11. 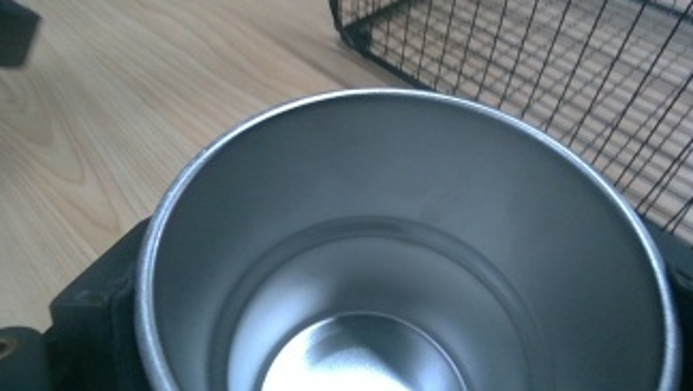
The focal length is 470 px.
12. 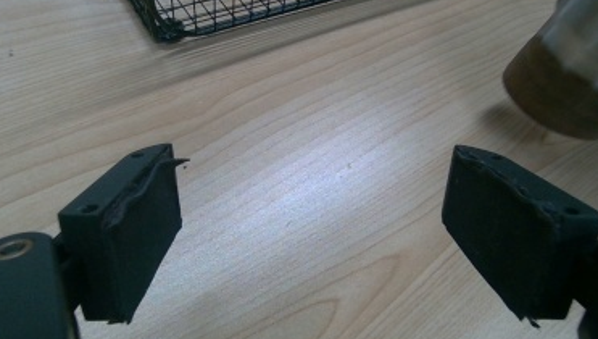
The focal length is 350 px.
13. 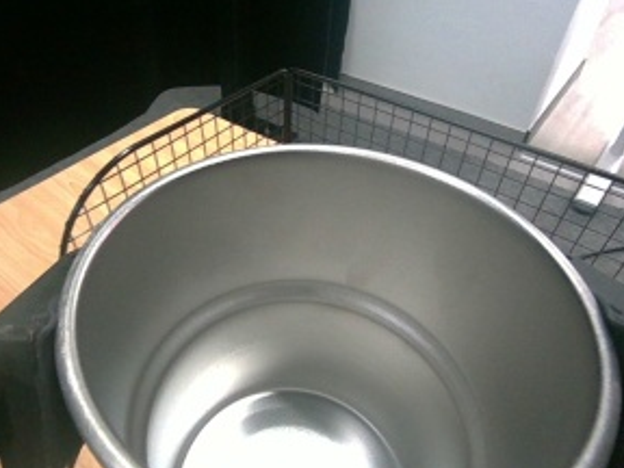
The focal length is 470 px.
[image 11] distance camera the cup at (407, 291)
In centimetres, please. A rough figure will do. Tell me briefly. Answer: 12cm.
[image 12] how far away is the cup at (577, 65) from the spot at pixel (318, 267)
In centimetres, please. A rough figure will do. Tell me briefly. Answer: approx 16cm
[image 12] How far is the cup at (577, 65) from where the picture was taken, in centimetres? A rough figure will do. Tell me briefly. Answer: The depth is 17cm.
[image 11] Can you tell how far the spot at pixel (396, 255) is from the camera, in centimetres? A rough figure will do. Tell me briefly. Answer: It's about 12cm away.
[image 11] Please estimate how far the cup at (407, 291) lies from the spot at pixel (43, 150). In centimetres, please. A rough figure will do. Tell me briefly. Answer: 22cm or so.
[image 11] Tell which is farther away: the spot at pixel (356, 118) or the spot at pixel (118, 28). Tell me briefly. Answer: The farther one is the spot at pixel (118, 28).
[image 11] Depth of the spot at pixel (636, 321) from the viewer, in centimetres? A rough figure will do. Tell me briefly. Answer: About 7cm from the camera.
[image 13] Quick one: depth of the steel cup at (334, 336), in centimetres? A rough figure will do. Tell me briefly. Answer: It's 12cm away.
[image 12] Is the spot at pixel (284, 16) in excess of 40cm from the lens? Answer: Nope.
